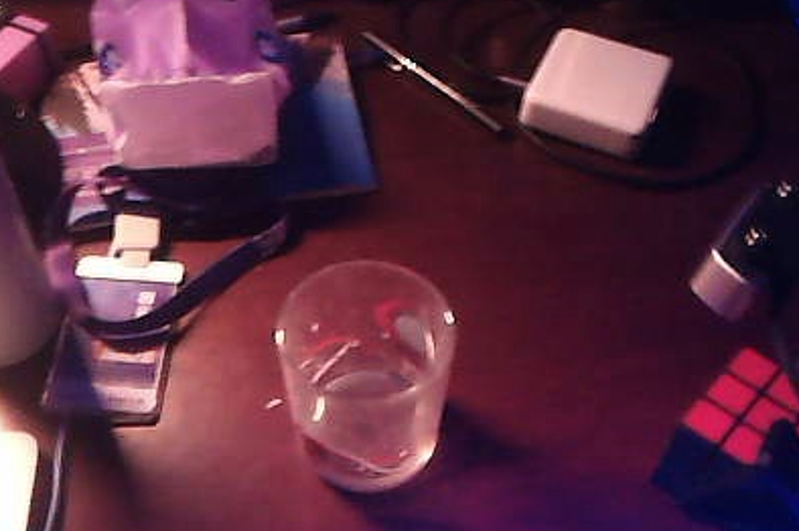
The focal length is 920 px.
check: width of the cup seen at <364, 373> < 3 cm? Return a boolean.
False

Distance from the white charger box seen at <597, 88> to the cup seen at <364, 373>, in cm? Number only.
25.8

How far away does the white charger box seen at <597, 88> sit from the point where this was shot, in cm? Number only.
59.2

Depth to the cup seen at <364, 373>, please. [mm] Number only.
479

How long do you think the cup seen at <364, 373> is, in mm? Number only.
113

